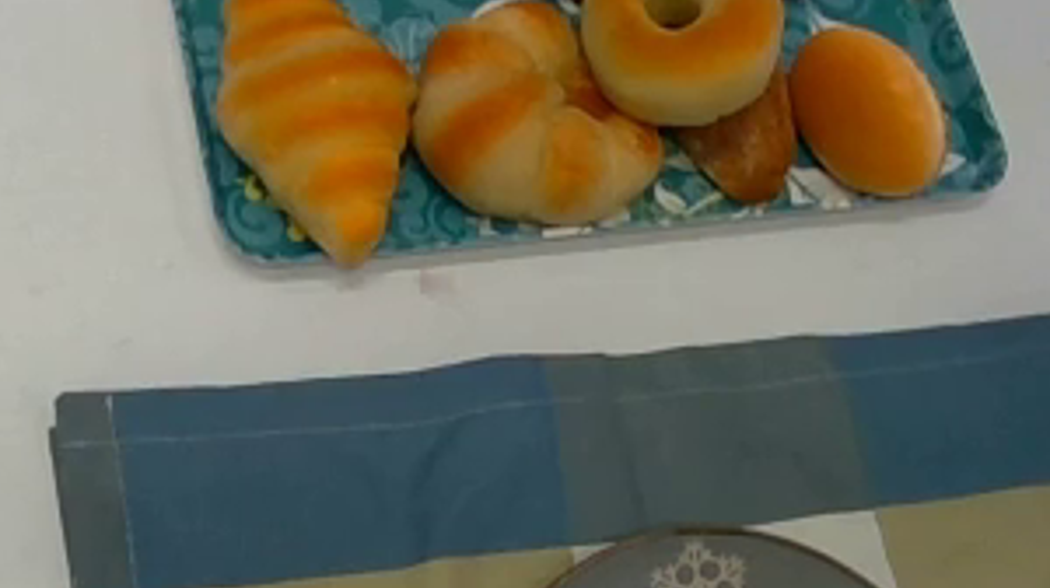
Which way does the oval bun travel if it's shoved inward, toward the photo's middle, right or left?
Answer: left
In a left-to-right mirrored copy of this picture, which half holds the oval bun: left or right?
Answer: left
